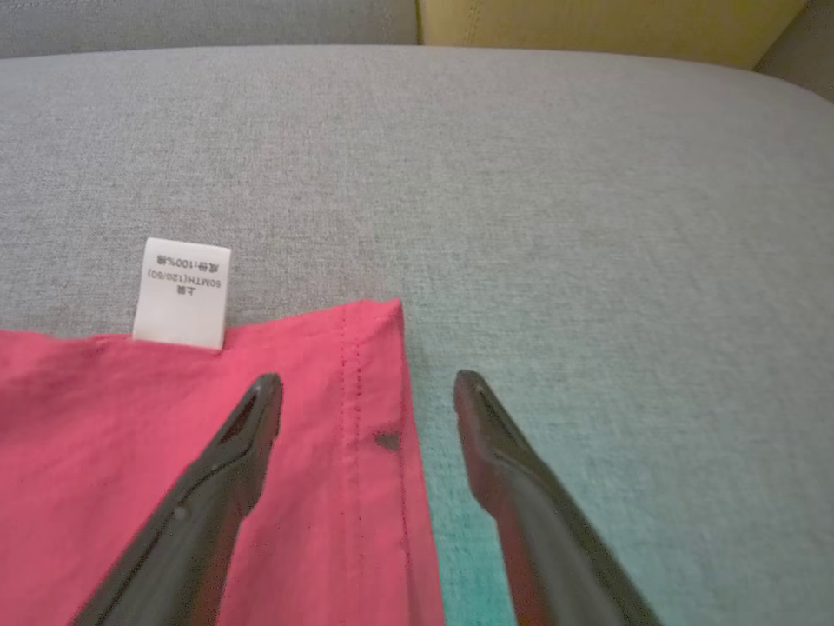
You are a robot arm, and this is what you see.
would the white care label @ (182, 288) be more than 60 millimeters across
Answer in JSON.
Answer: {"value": false}
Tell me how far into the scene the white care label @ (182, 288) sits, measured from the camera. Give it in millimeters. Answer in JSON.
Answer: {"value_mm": 147}
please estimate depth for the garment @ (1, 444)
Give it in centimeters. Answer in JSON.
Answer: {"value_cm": 12.5}
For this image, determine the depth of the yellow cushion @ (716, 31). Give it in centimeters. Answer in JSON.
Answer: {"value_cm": 33.0}
